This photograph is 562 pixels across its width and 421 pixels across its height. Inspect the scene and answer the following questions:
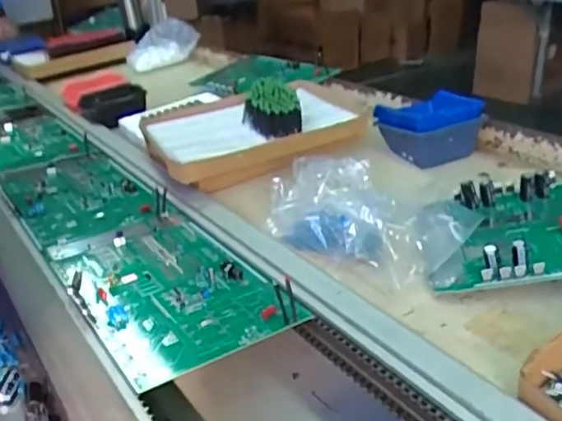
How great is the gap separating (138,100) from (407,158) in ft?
1.932

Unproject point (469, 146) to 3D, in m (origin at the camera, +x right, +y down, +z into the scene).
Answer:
(0.290, -0.098, 0.922)

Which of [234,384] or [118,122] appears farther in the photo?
[118,122]

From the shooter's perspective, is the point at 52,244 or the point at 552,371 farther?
the point at 52,244

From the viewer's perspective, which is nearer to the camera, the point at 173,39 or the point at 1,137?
the point at 1,137

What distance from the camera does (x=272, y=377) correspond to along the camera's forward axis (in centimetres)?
66.8

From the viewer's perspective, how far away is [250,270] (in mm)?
678

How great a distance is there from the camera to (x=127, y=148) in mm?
1101

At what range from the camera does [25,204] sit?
89.6 centimetres

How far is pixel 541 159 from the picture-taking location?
2.806ft

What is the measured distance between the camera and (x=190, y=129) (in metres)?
0.977

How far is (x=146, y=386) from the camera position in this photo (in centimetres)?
51.7

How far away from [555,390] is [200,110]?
0.820m

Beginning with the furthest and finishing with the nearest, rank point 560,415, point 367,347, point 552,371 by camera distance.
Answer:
point 367,347 > point 552,371 > point 560,415

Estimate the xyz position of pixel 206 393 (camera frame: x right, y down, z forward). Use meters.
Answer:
(-0.081, 0.201, 0.657)

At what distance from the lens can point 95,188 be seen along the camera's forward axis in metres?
0.950

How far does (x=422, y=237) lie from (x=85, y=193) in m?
0.556

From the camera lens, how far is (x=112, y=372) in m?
0.521

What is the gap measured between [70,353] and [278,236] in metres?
0.296

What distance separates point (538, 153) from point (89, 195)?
0.671 meters

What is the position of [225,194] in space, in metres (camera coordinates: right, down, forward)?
(-0.086, -0.025, 0.923)

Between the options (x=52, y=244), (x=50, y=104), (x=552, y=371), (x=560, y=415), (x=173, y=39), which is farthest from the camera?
(x=173, y=39)

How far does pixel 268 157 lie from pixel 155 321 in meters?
0.371
